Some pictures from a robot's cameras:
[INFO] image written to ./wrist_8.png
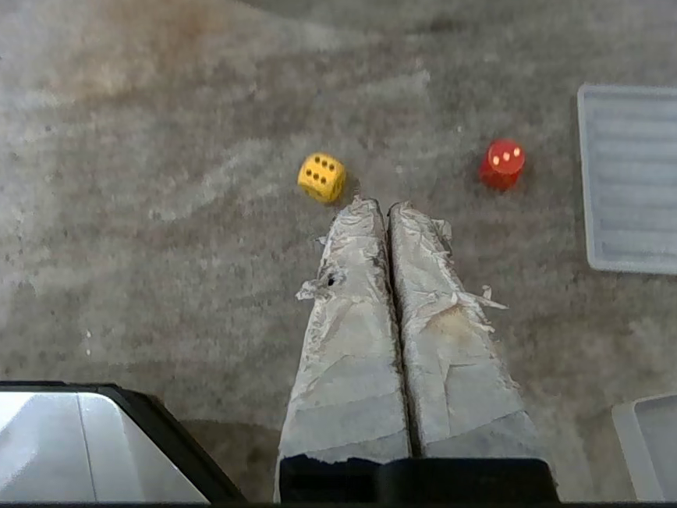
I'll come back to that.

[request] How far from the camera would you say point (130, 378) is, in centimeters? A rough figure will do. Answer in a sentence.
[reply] I'd say 65 cm.
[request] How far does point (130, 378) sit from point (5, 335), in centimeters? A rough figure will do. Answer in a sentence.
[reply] My estimate is 19 cm.
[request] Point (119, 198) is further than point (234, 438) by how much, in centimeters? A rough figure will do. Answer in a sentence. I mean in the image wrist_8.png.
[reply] Point (119, 198) sits 10 cm further back.
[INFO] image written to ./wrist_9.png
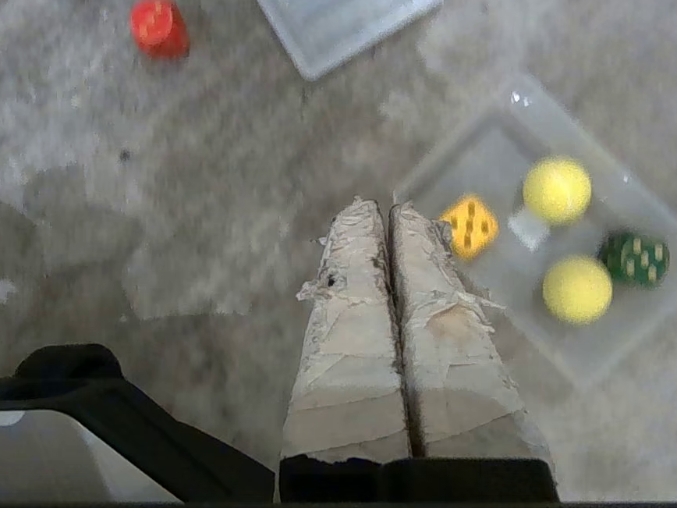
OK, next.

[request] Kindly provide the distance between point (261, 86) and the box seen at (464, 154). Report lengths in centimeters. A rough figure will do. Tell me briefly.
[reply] About 24 cm, straight-line.
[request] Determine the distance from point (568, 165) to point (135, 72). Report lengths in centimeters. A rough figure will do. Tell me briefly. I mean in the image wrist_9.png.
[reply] About 49 cm, straight-line.
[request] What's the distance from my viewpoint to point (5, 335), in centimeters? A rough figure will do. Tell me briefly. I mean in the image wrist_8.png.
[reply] 68 cm, roughly.
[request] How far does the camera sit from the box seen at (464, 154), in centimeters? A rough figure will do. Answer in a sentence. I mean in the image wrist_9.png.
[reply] I'd estimate 56 cm.
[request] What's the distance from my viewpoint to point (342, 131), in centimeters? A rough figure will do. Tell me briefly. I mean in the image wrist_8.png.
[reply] Roughly 72 cm.
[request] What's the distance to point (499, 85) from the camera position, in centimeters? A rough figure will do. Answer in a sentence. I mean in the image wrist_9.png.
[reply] It's 56 cm away.
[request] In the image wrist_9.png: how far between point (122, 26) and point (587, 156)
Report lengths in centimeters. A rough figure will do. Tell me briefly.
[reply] Around 54 cm.
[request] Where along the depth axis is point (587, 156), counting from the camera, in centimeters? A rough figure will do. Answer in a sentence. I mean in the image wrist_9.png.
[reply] I'd estimate 49 cm.
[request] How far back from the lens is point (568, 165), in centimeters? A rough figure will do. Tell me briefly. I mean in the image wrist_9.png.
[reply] Roughly 49 cm.
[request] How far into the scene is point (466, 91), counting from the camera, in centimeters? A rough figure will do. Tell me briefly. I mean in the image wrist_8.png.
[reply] Roughly 73 cm from the viewpoint.
